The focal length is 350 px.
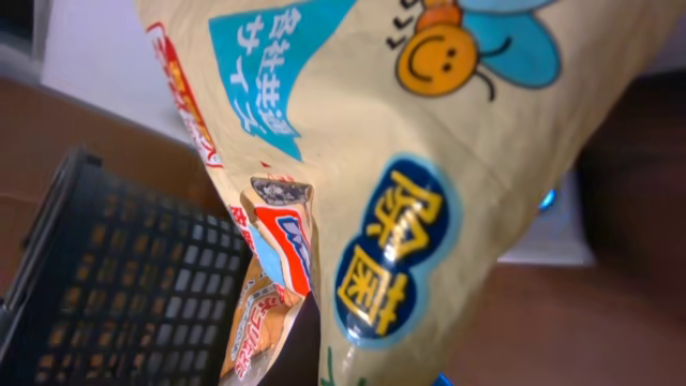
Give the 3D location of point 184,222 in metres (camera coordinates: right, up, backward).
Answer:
(-0.208, -0.042, -0.465)

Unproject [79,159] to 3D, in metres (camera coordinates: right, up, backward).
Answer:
(-0.291, 0.036, -0.386)

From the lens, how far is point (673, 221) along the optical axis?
228mm

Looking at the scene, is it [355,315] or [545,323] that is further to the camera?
[545,323]

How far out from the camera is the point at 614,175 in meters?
0.259

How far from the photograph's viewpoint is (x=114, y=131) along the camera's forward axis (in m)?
0.804

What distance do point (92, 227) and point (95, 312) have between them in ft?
0.318

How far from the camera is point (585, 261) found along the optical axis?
25.4 centimetres

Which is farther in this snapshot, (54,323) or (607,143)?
(54,323)

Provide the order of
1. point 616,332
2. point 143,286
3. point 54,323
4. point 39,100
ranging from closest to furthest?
point 616,332 → point 54,323 → point 143,286 → point 39,100

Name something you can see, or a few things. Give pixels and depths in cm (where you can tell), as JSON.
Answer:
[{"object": "bag", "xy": [428, 181]}, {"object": "white box", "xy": [551, 231], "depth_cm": 25.7}, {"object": "basket", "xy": [118, 290], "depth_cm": 40.6}]

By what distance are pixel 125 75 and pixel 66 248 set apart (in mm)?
440

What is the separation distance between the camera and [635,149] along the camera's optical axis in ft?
0.838

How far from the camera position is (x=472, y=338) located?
29.3 centimetres

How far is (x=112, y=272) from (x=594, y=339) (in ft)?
1.536

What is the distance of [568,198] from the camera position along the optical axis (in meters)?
0.250

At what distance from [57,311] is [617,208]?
1.720 ft

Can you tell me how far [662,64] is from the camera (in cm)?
26.1
